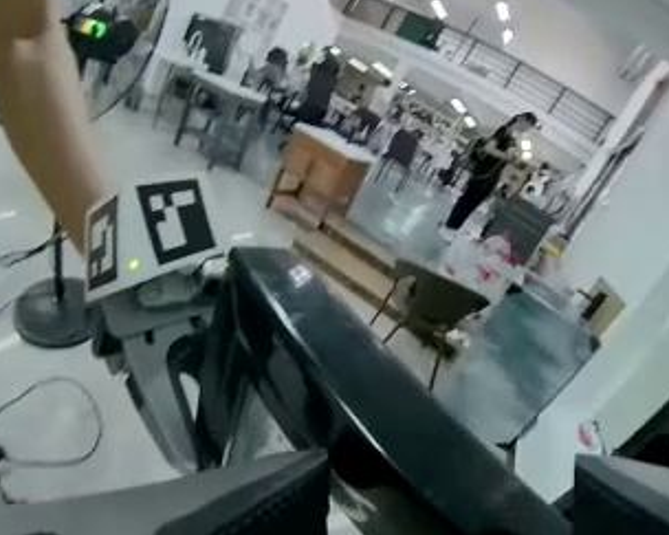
Query: So how far away from us is point (478, 64) in this picture?
Result: ~5.06 m
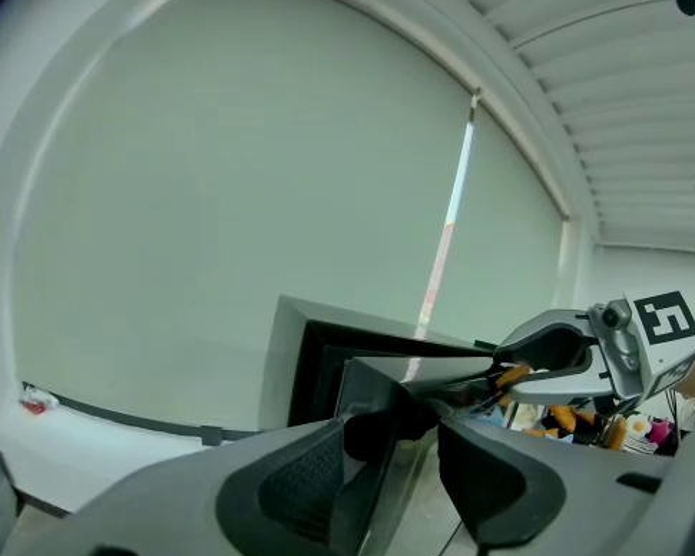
Query: So how far away from us is point (579, 297) in this picture?
Result: ~1.50 m
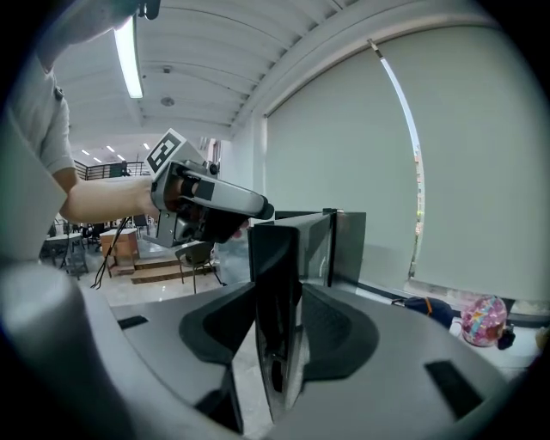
Query: So how far away from us is point (223, 135) in this picture?
Result: ~2.44 m
